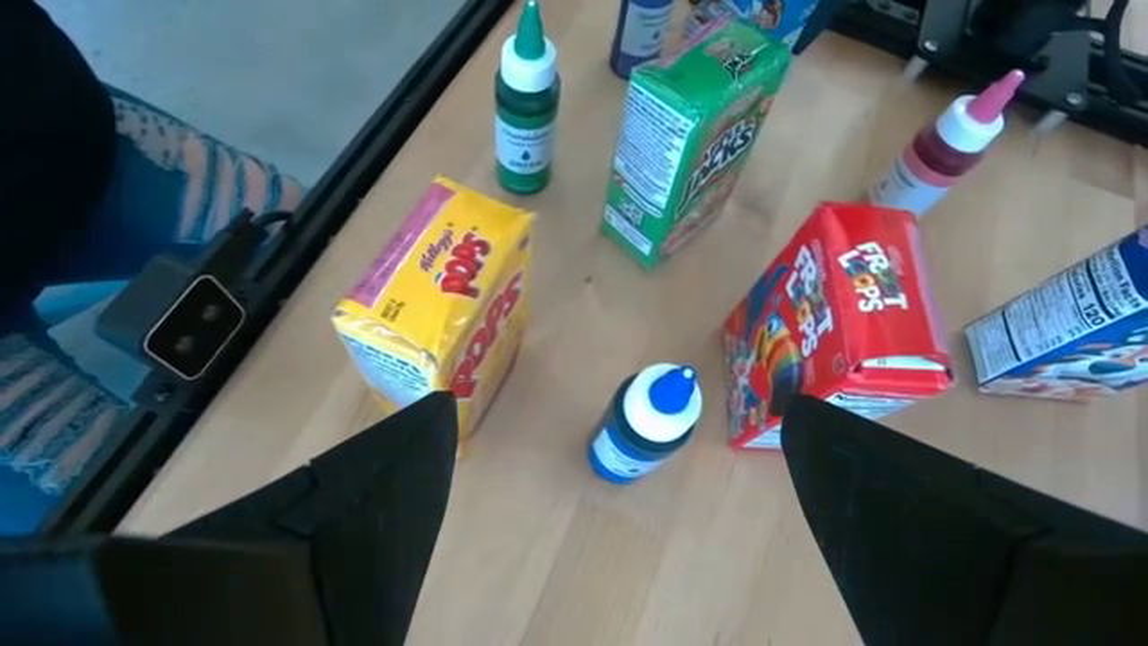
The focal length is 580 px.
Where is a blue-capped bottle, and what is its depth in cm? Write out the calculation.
Location: (646, 426)
Endpoints: (610, 402), (684, 442)
Apparent span = √((684 - 610)² + (442 - 402)²) = 84 px
Real span ≈ 3.3 cm
Distance = focal length · real span / apparent span = 580 · 3.3 / 84 = 22.8 cm
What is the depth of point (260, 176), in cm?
61.4
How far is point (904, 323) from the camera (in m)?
0.203
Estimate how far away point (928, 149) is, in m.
0.315
